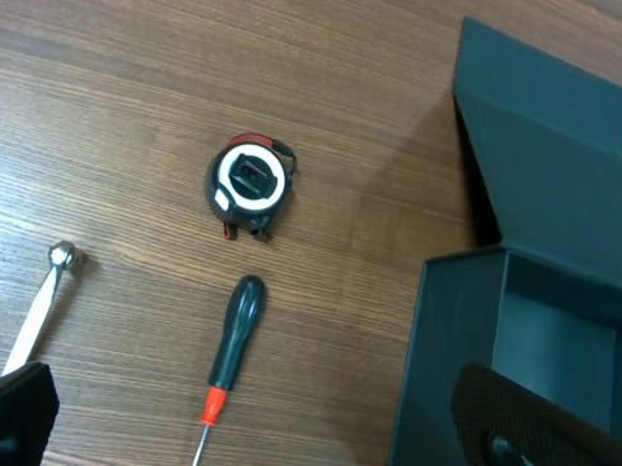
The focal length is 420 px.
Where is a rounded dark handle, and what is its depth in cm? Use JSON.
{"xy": [246, 304], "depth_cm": 27.7}
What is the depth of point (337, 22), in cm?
35.8
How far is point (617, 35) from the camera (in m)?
0.437
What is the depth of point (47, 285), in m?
0.247
